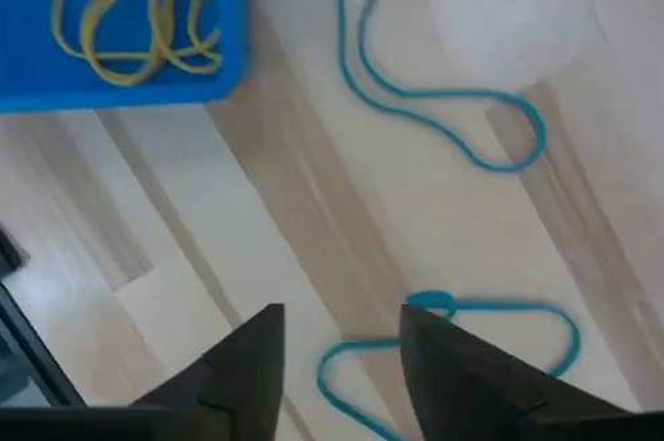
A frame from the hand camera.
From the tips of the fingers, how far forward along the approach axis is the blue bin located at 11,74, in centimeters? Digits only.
10.5
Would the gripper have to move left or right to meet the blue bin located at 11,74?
left
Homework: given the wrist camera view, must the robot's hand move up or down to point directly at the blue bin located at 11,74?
up
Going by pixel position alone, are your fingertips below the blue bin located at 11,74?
yes
